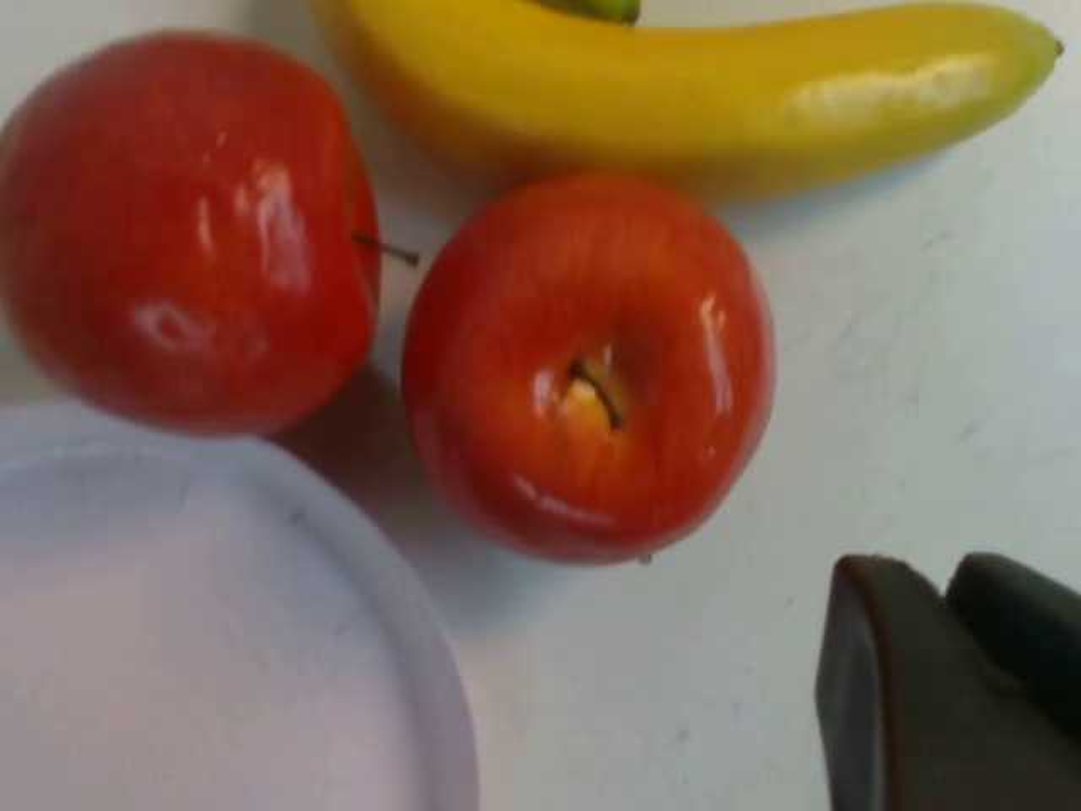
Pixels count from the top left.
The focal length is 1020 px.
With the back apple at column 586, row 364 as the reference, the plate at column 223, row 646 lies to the left in the picture.
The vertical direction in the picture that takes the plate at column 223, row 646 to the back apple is up.
